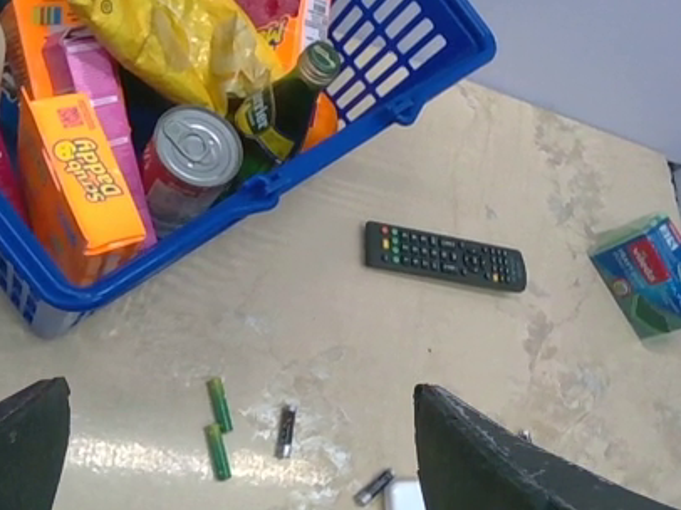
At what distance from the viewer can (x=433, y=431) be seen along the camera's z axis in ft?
0.432

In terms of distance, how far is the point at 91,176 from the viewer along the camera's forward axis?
0.385 m

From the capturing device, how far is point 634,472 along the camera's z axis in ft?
2.352

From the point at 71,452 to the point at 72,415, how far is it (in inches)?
1.04

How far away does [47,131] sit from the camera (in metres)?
0.381

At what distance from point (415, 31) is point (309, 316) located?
254 millimetres

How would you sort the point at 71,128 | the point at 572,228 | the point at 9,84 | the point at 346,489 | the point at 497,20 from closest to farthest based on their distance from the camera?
the point at 71,128, the point at 9,84, the point at 346,489, the point at 497,20, the point at 572,228

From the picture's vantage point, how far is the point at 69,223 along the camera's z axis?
37.0 cm

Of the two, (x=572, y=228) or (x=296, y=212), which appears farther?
(x=572, y=228)

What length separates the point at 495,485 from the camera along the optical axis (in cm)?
9.7

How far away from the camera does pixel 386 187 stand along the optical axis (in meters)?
0.691

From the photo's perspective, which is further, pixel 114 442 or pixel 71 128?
pixel 114 442

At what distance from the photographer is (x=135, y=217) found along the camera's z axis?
0.386 metres

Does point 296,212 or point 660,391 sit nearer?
point 296,212

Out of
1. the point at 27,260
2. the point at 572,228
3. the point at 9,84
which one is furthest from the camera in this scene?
the point at 572,228

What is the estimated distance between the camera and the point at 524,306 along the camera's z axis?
28.57 inches

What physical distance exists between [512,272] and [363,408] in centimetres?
23.0

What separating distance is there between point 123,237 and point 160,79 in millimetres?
149

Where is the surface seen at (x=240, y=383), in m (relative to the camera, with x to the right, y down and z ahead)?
(-0.083, 0.106, 0.530)

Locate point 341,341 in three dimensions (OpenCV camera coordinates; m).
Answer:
(0.000, 0.079, 0.594)

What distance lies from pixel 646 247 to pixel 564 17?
10.52 inches

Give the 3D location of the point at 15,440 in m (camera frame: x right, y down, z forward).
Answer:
(-0.057, 0.032, 0.108)

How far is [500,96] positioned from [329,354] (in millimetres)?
438
